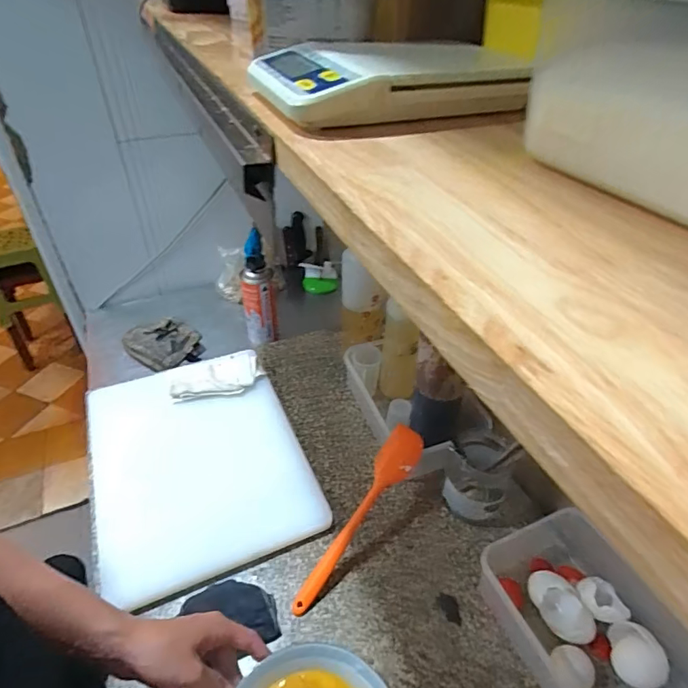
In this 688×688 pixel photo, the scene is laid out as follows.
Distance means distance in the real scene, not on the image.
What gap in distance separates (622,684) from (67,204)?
1.331m

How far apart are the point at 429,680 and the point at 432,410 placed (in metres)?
0.351

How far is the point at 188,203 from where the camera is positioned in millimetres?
1064

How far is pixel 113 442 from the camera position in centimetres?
82.8

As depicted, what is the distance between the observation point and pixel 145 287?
1.196 meters

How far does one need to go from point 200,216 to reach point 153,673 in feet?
2.935

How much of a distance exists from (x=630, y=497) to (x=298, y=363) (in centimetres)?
87.6

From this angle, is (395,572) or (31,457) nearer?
(395,572)

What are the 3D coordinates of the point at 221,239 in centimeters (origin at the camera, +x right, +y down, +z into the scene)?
(-28.6, -24.3, 109.9)

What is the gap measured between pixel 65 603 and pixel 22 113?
3.323 ft

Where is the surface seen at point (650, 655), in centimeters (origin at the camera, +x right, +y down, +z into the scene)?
(34.0, 34.5, 52.2)

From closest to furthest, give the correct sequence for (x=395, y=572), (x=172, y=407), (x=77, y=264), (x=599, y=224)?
(x=599, y=224) → (x=395, y=572) → (x=172, y=407) → (x=77, y=264)

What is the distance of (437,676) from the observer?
21.15 inches

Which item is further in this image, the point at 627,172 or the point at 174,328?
the point at 174,328

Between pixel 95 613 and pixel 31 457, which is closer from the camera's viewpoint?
pixel 95 613

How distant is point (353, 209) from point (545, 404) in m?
0.116

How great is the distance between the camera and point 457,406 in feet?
2.409

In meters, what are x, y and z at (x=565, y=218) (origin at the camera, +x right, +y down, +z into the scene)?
(0.089, -0.050, 0.188)

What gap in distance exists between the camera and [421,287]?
0.499ft

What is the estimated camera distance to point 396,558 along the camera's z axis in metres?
0.644

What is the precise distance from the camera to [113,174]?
1055 mm

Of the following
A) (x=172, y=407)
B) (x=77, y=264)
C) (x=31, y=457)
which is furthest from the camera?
(x=31, y=457)

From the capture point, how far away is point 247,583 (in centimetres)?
60.9
